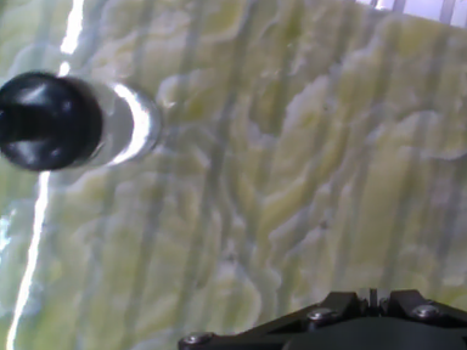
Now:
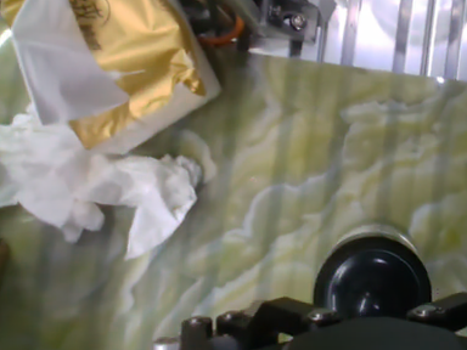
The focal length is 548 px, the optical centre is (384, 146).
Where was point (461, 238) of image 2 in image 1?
[204, 110]
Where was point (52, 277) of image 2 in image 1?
out of view
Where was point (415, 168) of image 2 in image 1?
[167, 41]
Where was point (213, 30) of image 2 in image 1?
out of view
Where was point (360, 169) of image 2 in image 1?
[116, 37]
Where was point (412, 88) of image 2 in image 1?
out of view
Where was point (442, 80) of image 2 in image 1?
out of view
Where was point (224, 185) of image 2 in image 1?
out of view
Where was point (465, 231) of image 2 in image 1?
[208, 104]
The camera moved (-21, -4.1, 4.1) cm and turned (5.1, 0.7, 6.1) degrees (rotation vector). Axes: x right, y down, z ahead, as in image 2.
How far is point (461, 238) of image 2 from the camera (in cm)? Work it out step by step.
Same point in image 1: (204, 110)
Lens distortion: small
Corrected for the turn = (204, 110) rotated by (-5.1, -0.7, -6.1) degrees = (196, 178)
Shift in x = 196 − 461 = -265 px
Pixels from centre = 196 − 384 = -188 px
Depth = (focal length × move right − pixels from centre × move ahead) ÷ shift = (548 × (-21) − (-188) × 4.1) ÷ (-265) = (-11508 − (-770.8)) ÷ (-265) = -10737.2 ÷ (-265) = 40.5 cm
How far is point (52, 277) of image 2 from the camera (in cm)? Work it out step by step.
Same point in image 1: out of view, so can't triangulate
Depth by eye ≈ 39.6 cm
